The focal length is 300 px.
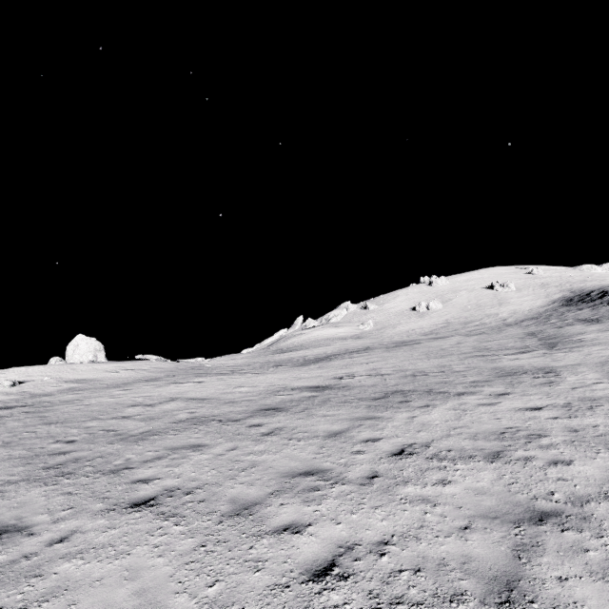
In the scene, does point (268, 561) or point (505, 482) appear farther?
point (505, 482)

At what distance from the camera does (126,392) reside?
19.4 metres

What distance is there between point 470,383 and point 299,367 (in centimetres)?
1387

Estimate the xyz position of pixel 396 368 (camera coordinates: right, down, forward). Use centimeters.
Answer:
(595, 416, 1973)

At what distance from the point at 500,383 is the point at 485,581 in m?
12.0

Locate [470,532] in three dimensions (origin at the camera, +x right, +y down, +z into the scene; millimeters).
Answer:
(2558, 3511, 4691)

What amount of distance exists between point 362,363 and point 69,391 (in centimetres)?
2097

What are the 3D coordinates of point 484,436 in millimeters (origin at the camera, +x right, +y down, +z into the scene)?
(4899, 3581, 8273)

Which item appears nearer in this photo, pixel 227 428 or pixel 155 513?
pixel 155 513

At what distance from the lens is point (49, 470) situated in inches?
320

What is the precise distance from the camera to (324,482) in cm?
653

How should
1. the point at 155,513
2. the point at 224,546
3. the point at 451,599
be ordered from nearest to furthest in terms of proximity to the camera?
the point at 451,599, the point at 224,546, the point at 155,513

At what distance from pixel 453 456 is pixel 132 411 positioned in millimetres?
13315

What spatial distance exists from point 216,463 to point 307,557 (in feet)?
13.8

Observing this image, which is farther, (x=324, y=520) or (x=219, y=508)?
(x=219, y=508)

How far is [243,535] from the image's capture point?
5.02 m

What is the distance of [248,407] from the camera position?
13219mm

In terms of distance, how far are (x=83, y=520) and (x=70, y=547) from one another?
80 centimetres

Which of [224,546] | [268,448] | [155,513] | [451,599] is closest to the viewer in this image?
[451,599]

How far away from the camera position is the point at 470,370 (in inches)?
673

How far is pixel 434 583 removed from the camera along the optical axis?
382 centimetres

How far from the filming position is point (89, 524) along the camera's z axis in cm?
562

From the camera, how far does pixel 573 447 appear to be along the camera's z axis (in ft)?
23.5
